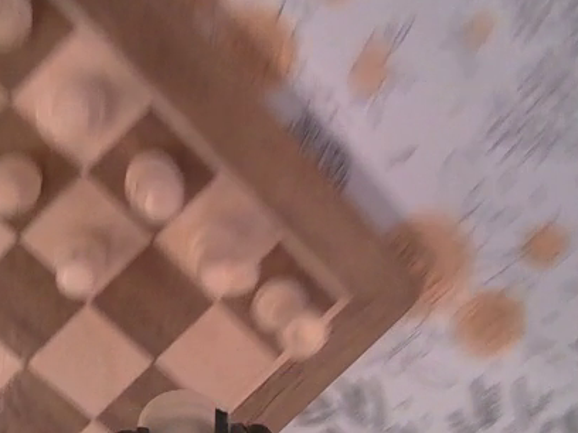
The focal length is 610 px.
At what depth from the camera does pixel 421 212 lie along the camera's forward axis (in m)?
0.246

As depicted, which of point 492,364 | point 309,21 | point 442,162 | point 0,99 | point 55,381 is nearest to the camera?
point 0,99

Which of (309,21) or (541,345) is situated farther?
(541,345)

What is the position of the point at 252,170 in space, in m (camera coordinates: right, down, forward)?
(-0.012, -0.015, 0.198)

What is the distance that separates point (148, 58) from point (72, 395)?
11.3cm

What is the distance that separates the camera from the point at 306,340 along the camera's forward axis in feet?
0.588

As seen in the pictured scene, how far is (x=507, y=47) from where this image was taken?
0.795 ft

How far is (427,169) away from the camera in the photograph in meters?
0.243

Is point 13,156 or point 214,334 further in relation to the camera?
point 214,334

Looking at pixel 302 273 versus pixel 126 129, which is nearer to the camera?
pixel 126 129

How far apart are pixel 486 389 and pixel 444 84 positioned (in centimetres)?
12.9

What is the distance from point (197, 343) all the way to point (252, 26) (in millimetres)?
110

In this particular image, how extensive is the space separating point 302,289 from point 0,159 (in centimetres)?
10.7

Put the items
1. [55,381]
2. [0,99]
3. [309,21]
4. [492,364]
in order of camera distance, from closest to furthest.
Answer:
1. [0,99]
2. [55,381]
3. [309,21]
4. [492,364]

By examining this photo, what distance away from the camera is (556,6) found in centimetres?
24.5

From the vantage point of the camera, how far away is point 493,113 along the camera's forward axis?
0.246 m

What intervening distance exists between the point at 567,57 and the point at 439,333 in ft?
0.377

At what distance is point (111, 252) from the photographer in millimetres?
189

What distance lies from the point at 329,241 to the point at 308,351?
0.044 metres

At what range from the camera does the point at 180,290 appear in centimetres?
19.8

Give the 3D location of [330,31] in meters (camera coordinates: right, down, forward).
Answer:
(0.013, -0.064, 0.222)

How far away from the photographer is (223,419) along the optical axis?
3.67 inches

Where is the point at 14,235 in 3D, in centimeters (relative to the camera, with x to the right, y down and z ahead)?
(-8.6, 0.6, 17.9)
